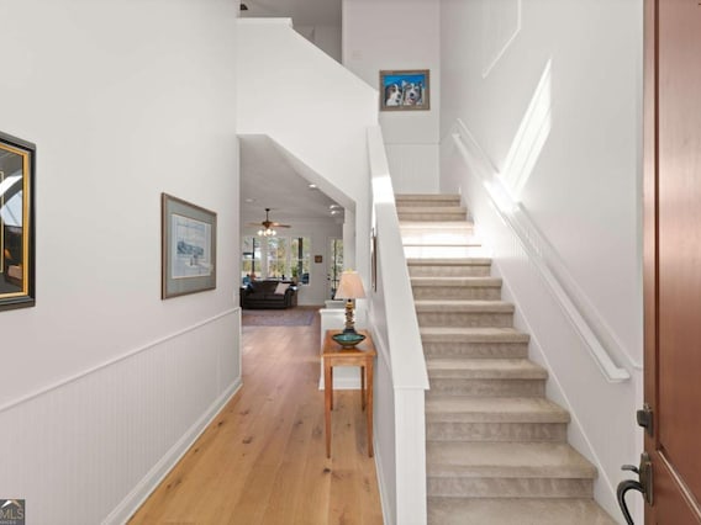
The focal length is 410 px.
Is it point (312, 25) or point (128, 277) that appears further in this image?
point (312, 25)

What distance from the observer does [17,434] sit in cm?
152

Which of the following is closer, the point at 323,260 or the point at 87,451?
the point at 87,451

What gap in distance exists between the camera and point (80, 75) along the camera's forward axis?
185 centimetres

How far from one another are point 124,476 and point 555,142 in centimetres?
310

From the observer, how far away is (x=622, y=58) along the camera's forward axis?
6.19ft

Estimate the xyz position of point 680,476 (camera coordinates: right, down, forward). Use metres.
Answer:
(0.55, 0.36, 0.70)

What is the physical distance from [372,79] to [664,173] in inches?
228

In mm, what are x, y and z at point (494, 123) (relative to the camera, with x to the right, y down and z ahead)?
(1246, -1206, 3598)

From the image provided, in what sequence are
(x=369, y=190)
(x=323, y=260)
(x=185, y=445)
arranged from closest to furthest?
(x=185, y=445) < (x=369, y=190) < (x=323, y=260)

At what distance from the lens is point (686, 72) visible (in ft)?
2.16

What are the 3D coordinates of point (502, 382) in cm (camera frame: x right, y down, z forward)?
(97, 76, 263)

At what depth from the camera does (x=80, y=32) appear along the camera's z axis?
185 centimetres

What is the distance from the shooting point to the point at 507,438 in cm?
237

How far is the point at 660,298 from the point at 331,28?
8.08m

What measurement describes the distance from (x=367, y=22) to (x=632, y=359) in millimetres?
5726

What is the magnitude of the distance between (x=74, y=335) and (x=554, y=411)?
98.9 inches

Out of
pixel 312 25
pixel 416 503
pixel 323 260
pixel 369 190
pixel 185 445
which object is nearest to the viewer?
pixel 416 503

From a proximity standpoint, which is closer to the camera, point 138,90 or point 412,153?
point 138,90

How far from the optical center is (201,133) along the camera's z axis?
3.32 metres

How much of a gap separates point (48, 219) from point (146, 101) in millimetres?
1091

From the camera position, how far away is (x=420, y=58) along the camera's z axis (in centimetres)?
593

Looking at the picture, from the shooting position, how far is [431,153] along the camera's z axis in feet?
19.5
